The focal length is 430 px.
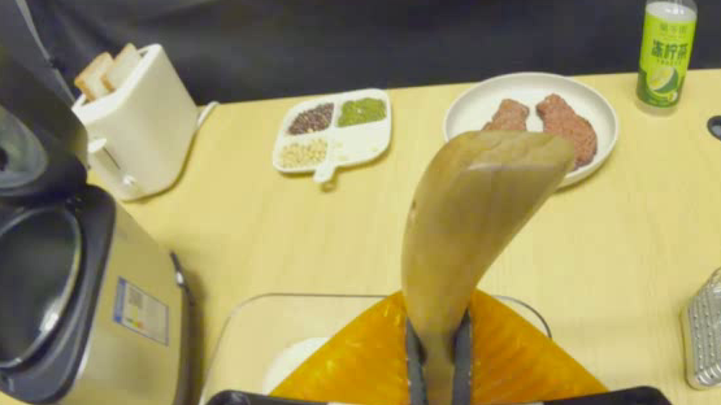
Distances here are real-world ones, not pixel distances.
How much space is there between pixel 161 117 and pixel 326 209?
292 millimetres

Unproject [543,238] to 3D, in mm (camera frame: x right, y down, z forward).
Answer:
(167, 43, 363)

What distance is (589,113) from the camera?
43.6cm

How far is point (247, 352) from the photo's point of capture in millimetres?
356

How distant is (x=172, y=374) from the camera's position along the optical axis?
0.29 m

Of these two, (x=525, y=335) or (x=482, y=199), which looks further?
(x=525, y=335)

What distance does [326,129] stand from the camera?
0.56m

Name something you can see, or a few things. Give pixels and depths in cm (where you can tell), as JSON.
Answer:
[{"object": "clear container", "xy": [274, 340]}, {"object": "wooden spoon", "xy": [472, 222], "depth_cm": 9.1}]

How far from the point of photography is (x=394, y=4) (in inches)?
23.70

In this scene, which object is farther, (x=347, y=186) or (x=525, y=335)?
(x=347, y=186)

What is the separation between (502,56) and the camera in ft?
2.11

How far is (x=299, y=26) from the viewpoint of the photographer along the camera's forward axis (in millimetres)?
655

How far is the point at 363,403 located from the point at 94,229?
29.4 centimetres

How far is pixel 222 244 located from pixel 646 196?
46.3cm

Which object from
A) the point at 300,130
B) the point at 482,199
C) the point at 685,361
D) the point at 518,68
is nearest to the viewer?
the point at 482,199

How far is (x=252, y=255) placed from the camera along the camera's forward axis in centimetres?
45.1

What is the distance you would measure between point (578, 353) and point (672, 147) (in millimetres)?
292

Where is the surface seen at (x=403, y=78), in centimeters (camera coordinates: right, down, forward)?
(7.3, -24.8, 70.8)
